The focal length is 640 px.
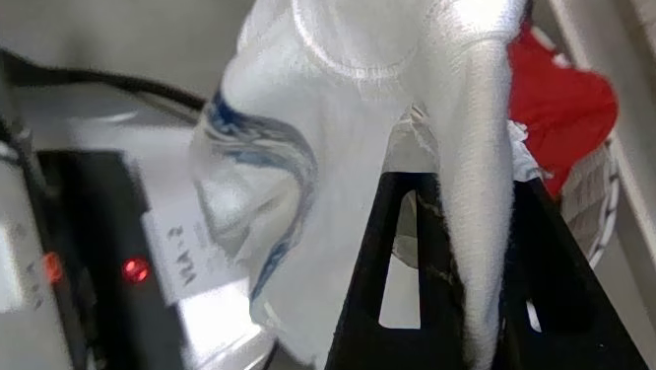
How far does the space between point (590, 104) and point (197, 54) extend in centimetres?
61.5

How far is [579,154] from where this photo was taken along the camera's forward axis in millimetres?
599

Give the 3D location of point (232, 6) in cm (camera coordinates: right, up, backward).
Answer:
(-14.7, 28.1, -101.9)

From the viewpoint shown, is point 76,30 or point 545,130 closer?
point 545,130

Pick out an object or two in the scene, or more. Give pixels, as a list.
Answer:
- garment (456,96)

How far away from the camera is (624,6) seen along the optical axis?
0.784 meters

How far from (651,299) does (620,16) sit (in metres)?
0.402

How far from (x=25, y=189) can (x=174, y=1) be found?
23.70 inches

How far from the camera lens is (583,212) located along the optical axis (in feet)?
1.969

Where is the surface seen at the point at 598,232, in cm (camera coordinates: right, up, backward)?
(25.0, -4.4, -57.2)

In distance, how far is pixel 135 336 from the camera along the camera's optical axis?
2.051 ft

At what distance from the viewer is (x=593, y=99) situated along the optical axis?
59.9 centimetres

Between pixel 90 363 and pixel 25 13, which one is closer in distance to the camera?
pixel 90 363

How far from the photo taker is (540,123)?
0.595 metres

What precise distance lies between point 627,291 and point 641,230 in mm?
116

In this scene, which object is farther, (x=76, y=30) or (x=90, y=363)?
(x=76, y=30)

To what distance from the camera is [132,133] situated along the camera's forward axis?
68.1cm

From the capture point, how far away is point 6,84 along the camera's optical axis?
0.527 meters
